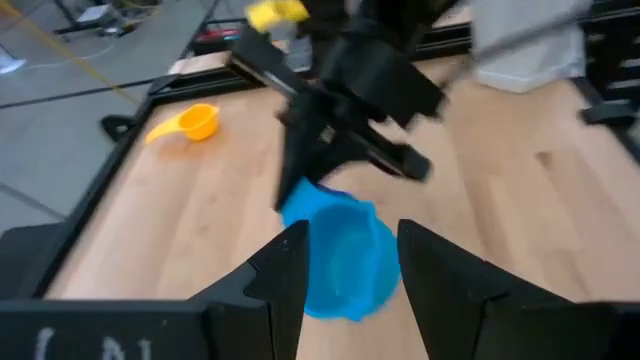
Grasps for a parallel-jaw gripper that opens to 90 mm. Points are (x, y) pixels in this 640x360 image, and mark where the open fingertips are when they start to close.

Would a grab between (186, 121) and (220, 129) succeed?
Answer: Yes

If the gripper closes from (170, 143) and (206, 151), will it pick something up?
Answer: No

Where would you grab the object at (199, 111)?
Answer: [[183, 144], [220, 112]]

